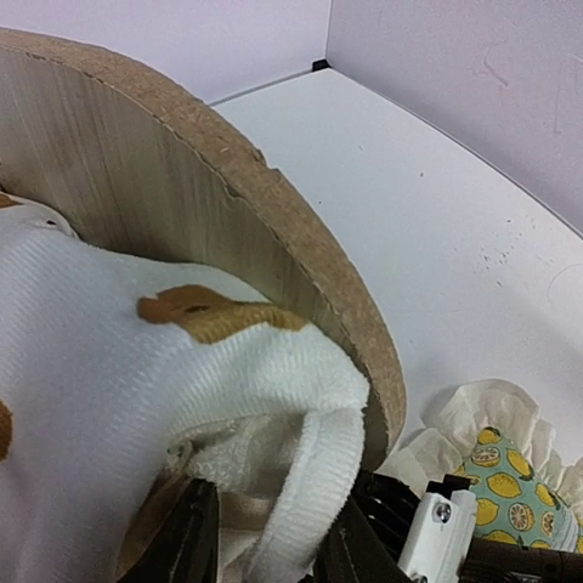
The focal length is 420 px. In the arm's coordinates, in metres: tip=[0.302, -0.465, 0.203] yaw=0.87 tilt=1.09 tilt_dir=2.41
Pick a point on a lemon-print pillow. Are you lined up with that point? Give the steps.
Lemon-print pillow: pixel (521, 513)
Where the gripper would land if lowered vertically: (267, 498)
Offset right in the picture ≈ 0.170 m
Offset up in the picture ≈ -0.009 m
Picture right, in the arm's axes = (cos(yaw), sin(yaw)) = (cos(0.87), sin(0.87)) = (0.645, 0.764)
Picture up, in the arm's axes = (-sin(yaw), cos(yaw)) = (-0.764, 0.645)
Move = offset right * picture right + offset up * picture up = 0.170 * (0.645, 0.764) + (-0.009) * (-0.764, 0.645) = (0.117, 0.124) m
Goal = tip + move = (0.302, -0.465) + (0.117, 0.124) = (0.419, -0.341) m
Distance to move = sqrt(0.117^2 + 0.124^2) = 0.170 m
Lined up (within 0.02 m)? 0.170 >= 0.02, so no
